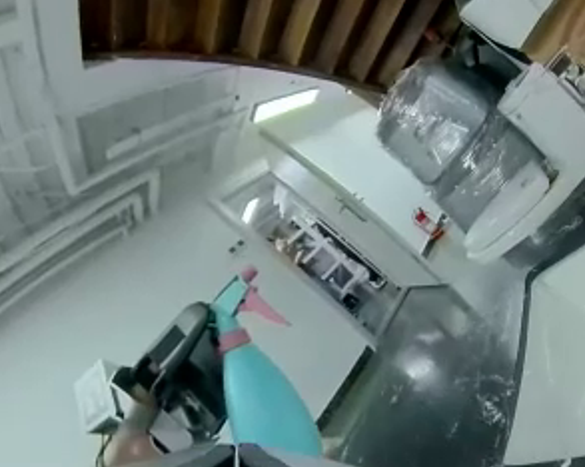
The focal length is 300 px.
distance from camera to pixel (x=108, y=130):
1.9 m
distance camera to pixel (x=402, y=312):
2.7 m
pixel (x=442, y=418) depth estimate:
0.3 m
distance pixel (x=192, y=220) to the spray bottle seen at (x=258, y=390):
2.5 m
